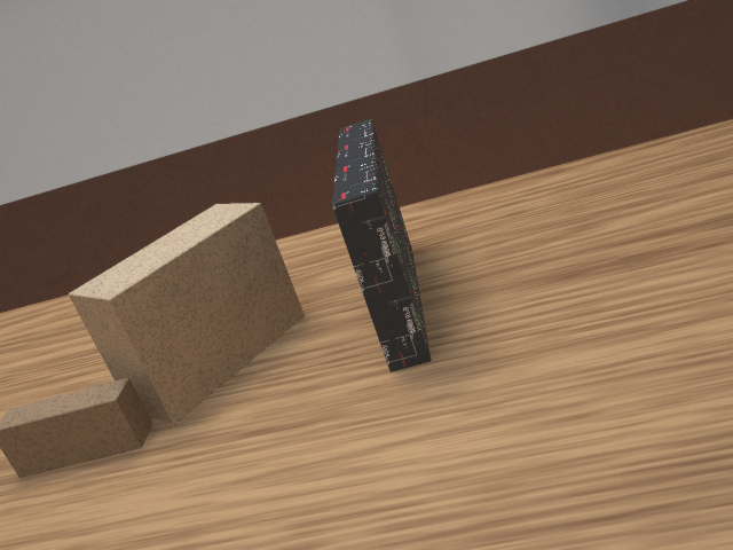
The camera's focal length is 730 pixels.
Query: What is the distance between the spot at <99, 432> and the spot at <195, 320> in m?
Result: 0.106 m
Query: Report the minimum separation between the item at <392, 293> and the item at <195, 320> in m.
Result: 0.074 m
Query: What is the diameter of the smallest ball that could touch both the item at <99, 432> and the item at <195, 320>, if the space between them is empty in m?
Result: 0.005 m
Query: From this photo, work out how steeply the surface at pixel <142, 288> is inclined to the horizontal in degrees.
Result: 89°
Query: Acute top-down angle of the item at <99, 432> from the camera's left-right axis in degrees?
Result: 2°
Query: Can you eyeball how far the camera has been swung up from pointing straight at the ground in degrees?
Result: 66°
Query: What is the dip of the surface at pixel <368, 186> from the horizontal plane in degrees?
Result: 0°
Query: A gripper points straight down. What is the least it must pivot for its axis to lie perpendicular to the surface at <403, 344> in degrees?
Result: 90°
